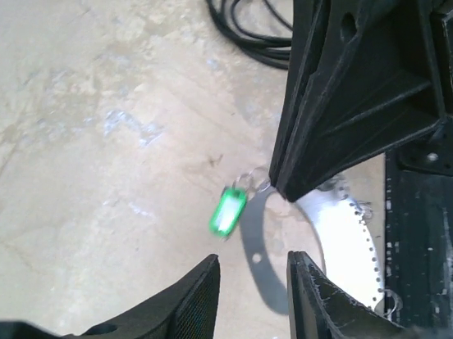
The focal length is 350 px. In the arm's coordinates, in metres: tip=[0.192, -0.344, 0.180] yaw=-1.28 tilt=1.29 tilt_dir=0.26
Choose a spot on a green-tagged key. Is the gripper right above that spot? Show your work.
Green-tagged key: at (227, 211)
Going straight down, the gripper lands at: (239, 312)
Error right in the picture ≈ -0.015 m
Error up in the picture ≈ 0.088 m
Picture right, in the arm's axes = (cos(yaw), sin(yaw)) = (cos(-1.28), sin(-1.28)) = (0.287, -0.958)
Picture up, in the arm's axes = (-sin(yaw), cos(yaw)) = (0.958, 0.287)
Move = error right * picture right + error up * picture up = -0.015 * (0.287, -0.958) + 0.088 * (0.958, 0.287) = (0.080, 0.040) m
New position = tip + move = (0.192, -0.344) + (0.080, 0.040) = (0.272, -0.304) m
Distance to move = sqrt(0.080^2 + 0.040^2) = 0.089 m
Lined up (within 0.02 m)? 0.089 >= 0.02, so no
